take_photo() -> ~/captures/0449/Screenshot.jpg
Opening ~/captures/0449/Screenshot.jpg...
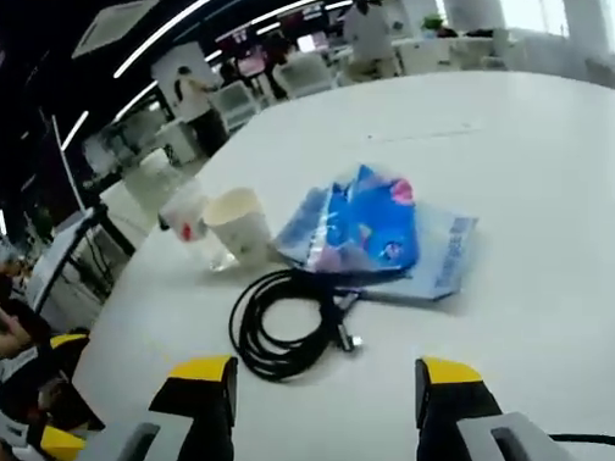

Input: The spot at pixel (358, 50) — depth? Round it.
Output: approximately 217 centimeters
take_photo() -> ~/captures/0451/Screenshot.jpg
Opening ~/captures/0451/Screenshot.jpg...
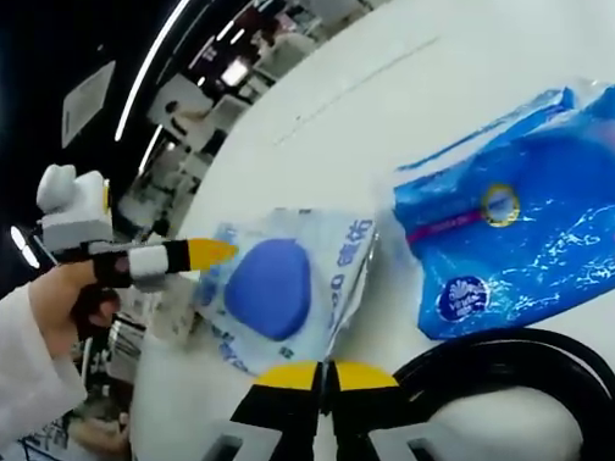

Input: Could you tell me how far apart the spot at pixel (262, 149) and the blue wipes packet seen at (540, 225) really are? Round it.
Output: approximately 43 centimeters
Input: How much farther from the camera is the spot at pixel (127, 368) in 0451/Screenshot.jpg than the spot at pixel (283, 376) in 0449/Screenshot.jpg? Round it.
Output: 106 centimeters
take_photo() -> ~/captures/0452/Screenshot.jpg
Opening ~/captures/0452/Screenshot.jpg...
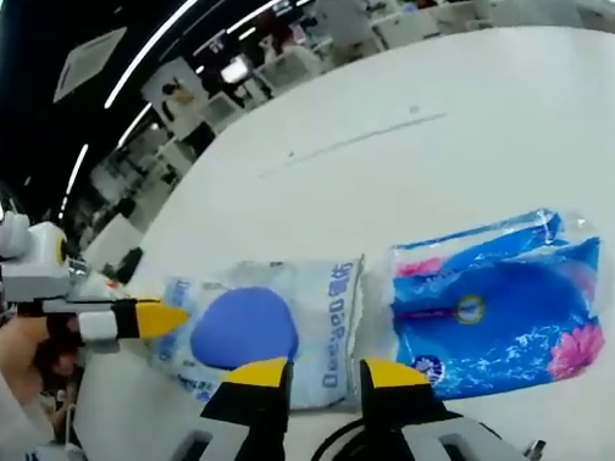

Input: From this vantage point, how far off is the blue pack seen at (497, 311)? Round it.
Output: approximately 11 centimeters
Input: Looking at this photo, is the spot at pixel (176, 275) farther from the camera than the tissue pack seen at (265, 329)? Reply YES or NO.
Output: YES
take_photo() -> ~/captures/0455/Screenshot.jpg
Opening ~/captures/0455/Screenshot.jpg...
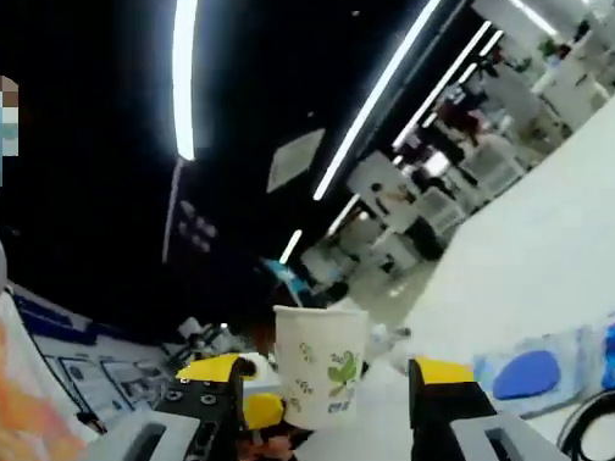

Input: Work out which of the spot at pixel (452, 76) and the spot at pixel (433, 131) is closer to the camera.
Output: the spot at pixel (433, 131)
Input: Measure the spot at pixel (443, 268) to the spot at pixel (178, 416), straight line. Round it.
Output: approximately 99 centimeters
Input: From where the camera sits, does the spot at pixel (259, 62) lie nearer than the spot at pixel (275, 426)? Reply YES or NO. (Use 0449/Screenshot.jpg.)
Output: NO
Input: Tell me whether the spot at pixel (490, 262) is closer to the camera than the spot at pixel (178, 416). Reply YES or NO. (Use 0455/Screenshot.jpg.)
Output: NO
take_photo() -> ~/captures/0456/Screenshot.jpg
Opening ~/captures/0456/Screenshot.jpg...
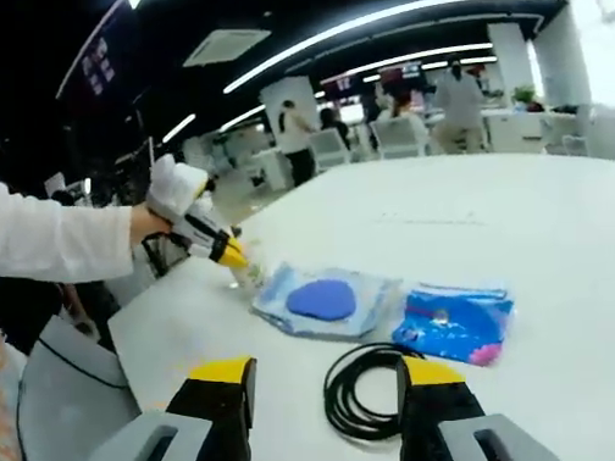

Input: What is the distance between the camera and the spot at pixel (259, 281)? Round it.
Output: approximately 43 centimeters
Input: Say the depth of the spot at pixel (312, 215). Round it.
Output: approximately 73 centimeters
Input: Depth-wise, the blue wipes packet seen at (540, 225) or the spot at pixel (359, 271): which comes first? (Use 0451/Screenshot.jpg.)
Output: the blue wipes packet seen at (540, 225)
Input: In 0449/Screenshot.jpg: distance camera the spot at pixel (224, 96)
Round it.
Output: approximately 244 centimeters
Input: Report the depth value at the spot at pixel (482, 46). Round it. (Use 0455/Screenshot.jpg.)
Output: approximately 334 centimeters
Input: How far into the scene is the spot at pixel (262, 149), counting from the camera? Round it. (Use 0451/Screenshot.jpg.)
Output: approximately 44 centimeters
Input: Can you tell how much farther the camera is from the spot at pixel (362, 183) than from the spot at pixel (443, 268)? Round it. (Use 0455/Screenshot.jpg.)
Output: approximately 461 centimeters
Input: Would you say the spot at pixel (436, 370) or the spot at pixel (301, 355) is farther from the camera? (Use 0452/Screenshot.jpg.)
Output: the spot at pixel (301, 355)
